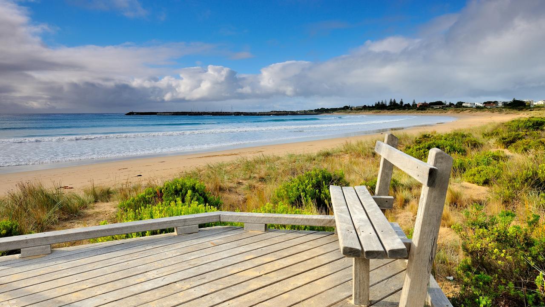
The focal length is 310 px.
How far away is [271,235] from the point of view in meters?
3.77

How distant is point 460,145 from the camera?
1028 centimetres

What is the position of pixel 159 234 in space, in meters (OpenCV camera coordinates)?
(-1.43, 1.02, 3.85)

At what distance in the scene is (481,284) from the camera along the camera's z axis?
8.16ft

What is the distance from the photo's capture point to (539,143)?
27.5 ft

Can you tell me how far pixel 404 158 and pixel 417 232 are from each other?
2.01ft

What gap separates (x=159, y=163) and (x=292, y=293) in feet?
37.4

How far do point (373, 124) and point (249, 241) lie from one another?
139ft

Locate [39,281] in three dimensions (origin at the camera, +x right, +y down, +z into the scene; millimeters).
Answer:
(-2079, 1143, 2725)

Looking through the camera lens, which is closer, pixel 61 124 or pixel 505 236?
pixel 505 236

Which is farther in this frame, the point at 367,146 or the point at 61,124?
the point at 61,124

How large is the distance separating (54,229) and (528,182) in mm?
8625

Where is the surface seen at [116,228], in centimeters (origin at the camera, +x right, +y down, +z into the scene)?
(-183, 88, 357)

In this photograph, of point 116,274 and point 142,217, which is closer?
point 116,274

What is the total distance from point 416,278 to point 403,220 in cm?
340

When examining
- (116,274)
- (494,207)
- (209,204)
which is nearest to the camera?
(116,274)

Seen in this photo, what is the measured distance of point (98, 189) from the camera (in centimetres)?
761

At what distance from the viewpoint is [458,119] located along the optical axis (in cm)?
4575

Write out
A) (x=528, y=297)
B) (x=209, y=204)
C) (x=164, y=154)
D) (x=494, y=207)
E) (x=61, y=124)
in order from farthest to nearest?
(x=61, y=124), (x=164, y=154), (x=209, y=204), (x=494, y=207), (x=528, y=297)

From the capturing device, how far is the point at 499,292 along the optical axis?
2.54m

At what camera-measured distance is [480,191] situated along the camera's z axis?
612 centimetres

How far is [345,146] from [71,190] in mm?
10157

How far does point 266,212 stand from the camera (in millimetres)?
4477
